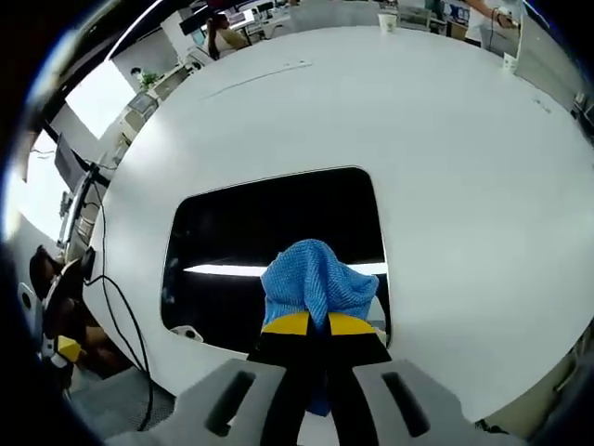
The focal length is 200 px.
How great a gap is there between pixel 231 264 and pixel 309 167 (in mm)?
116

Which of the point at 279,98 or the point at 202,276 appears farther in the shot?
the point at 279,98

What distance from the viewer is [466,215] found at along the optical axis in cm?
13.3

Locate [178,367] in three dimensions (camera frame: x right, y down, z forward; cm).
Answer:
(-13.7, 15.0, 13.2)

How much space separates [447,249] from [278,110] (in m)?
0.268

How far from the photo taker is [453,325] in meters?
0.104

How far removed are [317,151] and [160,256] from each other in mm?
225

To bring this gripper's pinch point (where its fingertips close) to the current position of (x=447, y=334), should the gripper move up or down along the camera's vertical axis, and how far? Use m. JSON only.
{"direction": "down", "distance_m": 0.026}

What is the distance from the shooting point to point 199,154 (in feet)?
0.811

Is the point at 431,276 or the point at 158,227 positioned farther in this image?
the point at 158,227

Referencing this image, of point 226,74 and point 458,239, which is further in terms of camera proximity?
point 226,74

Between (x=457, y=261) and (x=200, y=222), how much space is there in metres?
0.247

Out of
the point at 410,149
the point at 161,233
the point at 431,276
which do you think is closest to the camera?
the point at 431,276

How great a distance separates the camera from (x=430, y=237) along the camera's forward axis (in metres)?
0.135

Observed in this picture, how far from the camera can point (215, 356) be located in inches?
5.18

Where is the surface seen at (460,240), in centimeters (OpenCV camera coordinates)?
(12.8, 1.2, 12.7)

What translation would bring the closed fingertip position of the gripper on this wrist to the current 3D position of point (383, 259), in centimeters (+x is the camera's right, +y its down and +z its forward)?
(4.4, -3.1, 0.5)

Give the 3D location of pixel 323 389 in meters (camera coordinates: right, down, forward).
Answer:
(0.008, 0.083, 0.074)

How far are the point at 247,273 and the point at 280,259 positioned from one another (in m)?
0.051

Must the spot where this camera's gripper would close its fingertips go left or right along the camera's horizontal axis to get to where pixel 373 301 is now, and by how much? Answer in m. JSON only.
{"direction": "right", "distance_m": 0.034}

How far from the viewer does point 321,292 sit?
0.341 ft

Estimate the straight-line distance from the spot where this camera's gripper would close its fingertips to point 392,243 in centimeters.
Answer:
6.9

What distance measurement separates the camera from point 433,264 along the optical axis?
12.6 cm

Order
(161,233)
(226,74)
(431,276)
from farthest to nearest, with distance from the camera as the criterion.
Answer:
1. (226,74)
2. (161,233)
3. (431,276)

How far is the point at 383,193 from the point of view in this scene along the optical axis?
0.157 metres

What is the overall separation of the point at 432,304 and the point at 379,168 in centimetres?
12.6

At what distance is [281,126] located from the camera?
0.224 meters
